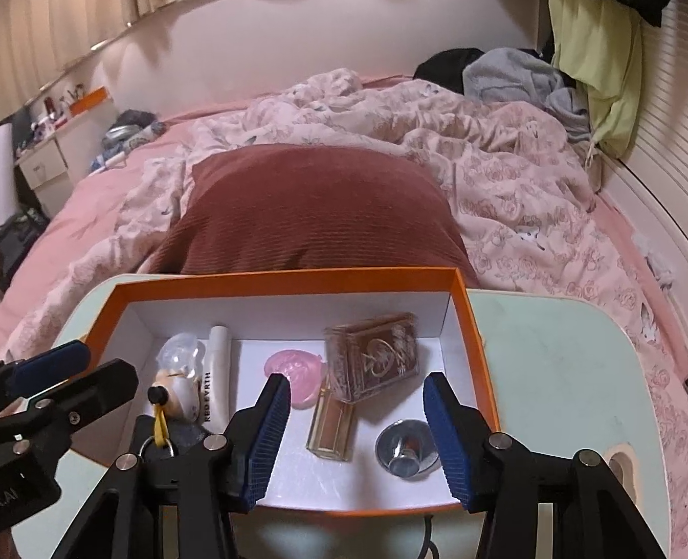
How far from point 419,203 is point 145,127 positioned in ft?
4.552

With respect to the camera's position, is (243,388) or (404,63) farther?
(404,63)

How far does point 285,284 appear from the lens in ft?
0.606

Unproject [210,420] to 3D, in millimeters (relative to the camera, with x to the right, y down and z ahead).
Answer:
(-85, 87, 169)

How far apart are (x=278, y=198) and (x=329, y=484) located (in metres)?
0.220

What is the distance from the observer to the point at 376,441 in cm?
15.7

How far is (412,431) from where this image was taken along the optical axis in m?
0.152

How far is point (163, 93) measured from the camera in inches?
41.15

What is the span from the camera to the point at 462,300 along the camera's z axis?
0.519 feet

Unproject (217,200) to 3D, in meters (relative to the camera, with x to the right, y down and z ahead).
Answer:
(-0.118, -0.074, 0.270)

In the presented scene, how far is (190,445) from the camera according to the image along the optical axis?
0.137m

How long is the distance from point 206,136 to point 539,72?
97.3cm

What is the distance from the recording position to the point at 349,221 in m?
0.250

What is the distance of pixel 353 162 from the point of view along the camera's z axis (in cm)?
28.1

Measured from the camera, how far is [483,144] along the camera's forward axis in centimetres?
57.0

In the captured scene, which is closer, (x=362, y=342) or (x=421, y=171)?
(x=362, y=342)

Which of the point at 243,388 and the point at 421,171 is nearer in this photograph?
the point at 243,388

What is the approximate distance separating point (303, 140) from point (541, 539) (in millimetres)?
458

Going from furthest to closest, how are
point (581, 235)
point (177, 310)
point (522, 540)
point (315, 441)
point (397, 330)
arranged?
point (581, 235) → point (177, 310) → point (397, 330) → point (315, 441) → point (522, 540)

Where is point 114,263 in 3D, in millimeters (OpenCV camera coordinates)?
(-371, -32, 408)

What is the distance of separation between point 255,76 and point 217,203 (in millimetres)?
1080

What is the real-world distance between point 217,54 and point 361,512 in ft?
4.589

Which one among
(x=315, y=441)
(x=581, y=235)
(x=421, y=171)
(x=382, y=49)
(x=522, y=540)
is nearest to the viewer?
(x=522, y=540)
